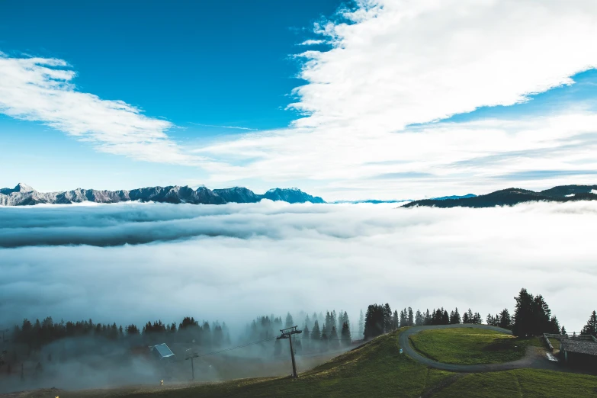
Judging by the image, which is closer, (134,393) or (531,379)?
(531,379)

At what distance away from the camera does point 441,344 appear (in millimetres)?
76438

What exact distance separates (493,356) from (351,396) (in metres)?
32.8

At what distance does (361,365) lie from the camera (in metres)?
72.3

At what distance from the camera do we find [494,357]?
206ft

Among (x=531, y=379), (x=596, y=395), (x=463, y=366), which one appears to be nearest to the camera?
(x=596, y=395)

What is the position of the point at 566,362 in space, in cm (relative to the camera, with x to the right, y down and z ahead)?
(4979, 3043, 5788)

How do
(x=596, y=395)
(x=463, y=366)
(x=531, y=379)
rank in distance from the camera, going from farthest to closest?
(x=463, y=366), (x=531, y=379), (x=596, y=395)

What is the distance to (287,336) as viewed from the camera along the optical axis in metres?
73.8

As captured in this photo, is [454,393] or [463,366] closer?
[454,393]

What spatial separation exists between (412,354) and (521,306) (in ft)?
108

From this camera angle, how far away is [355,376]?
6481cm

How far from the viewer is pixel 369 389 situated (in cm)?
5459

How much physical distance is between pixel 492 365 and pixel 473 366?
132 inches

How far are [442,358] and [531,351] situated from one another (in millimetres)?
17703

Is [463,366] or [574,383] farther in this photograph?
[463,366]

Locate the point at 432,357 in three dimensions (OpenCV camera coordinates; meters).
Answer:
(29.15, 34.36, 67.56)

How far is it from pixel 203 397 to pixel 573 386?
63011mm

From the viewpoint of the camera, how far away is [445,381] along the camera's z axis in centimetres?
5341

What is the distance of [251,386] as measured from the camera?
66625 mm

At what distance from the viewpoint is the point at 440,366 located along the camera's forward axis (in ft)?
202

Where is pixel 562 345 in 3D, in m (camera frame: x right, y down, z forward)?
(51.50, 28.50, 60.72)

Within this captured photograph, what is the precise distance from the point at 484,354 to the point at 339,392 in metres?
33.3
